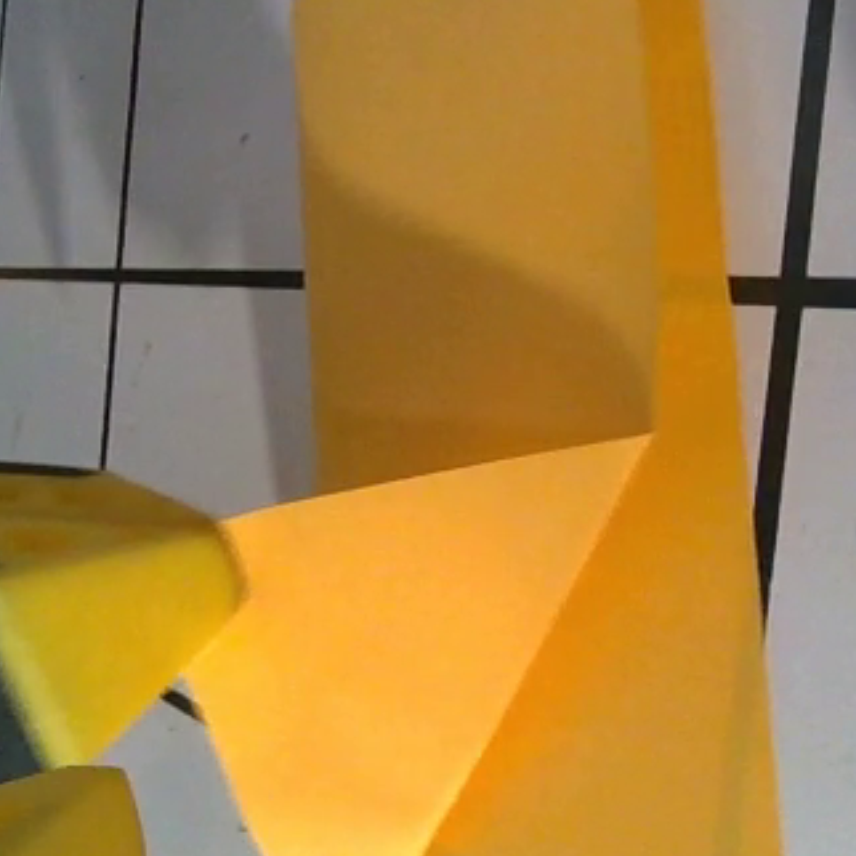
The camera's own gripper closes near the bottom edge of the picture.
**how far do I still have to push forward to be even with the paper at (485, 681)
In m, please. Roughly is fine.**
0.06

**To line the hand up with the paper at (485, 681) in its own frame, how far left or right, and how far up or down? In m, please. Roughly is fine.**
0.01 to the left / 0.04 down

